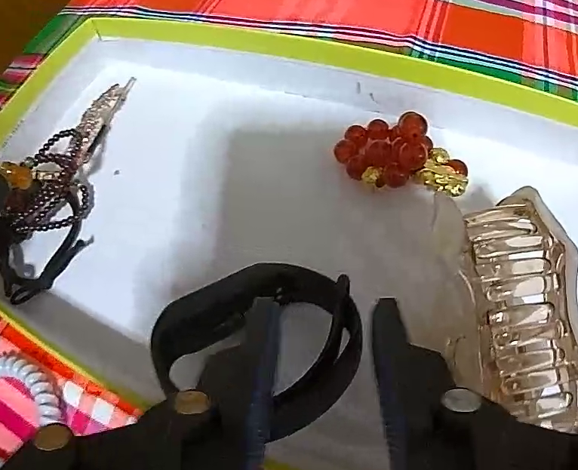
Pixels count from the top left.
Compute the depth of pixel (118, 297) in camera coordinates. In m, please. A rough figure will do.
0.17
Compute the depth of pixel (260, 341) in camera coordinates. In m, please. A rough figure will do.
0.10
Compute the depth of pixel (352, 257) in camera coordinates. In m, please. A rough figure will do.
0.17
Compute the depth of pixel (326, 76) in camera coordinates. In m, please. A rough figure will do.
0.19
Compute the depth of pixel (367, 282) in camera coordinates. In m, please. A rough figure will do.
0.16
